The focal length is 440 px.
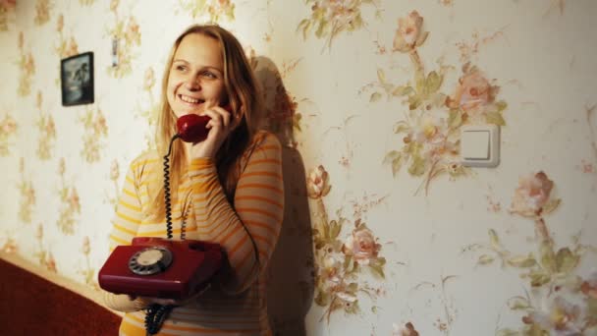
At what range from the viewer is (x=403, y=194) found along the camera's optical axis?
940 mm

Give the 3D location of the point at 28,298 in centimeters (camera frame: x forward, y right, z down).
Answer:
(201, -122, 59)

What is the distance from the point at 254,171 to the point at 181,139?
189 millimetres

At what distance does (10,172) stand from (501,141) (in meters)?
2.59

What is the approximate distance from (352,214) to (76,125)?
1466mm

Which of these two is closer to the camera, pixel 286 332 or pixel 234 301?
pixel 234 301

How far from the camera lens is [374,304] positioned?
1.01 meters

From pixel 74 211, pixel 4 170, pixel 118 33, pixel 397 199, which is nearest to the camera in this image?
pixel 397 199

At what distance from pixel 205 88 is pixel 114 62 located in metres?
0.89

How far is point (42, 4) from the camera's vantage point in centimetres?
211

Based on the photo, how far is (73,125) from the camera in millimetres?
1975

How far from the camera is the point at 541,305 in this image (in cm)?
78

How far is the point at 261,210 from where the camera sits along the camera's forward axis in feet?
2.99

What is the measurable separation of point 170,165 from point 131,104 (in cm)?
70

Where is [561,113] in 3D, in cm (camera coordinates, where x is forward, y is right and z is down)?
(74, 44, -9)

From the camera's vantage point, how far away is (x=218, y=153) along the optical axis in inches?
40.1

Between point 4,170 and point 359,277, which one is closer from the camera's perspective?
point 359,277

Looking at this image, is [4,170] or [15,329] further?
[4,170]

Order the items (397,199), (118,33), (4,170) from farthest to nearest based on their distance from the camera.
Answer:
1. (4,170)
2. (118,33)
3. (397,199)

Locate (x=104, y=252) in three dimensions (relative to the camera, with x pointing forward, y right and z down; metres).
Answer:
(1.83, -0.80, 0.35)

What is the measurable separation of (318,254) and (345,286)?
0.11 metres

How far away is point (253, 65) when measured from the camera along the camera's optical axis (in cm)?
125

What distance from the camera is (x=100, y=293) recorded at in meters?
1.85
